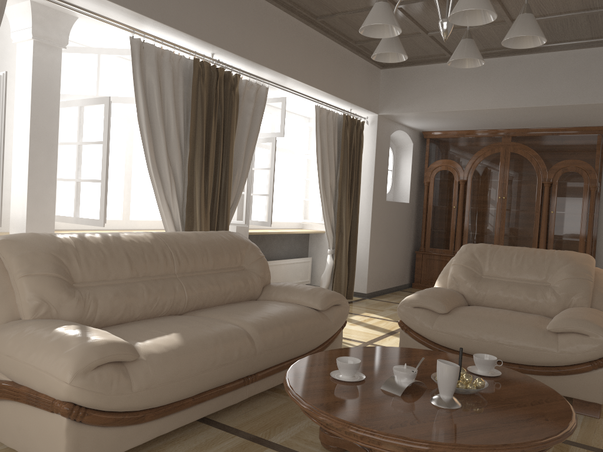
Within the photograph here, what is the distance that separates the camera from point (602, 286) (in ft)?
11.8

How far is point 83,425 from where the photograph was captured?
6.35ft

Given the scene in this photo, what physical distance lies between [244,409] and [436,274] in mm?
5218

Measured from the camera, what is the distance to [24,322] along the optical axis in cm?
219

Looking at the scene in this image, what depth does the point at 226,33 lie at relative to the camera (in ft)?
13.5

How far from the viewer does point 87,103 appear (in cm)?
377

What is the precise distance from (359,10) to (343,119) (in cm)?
147

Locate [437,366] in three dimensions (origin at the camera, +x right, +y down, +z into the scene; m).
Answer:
(0.52, 0.53, 1.98)

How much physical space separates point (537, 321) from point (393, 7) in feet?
9.48

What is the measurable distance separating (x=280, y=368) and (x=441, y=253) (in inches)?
197

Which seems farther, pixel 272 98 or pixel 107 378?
pixel 272 98

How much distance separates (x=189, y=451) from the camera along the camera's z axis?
7.56 ft

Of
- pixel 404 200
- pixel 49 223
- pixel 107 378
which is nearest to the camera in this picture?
pixel 107 378

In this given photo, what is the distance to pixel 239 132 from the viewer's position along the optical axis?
4628mm

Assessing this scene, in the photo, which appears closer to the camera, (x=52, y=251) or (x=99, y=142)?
(x=52, y=251)

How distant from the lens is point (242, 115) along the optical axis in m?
4.64

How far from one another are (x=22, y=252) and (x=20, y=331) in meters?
0.43

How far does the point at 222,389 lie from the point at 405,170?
220 inches

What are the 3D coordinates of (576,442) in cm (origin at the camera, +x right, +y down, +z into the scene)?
(139, 109, 264)

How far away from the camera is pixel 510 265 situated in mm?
3821

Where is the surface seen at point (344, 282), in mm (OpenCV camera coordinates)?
(503, 661, 6072)

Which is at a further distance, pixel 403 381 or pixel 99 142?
pixel 99 142

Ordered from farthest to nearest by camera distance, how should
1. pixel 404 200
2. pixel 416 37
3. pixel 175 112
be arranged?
1. pixel 404 200
2. pixel 416 37
3. pixel 175 112
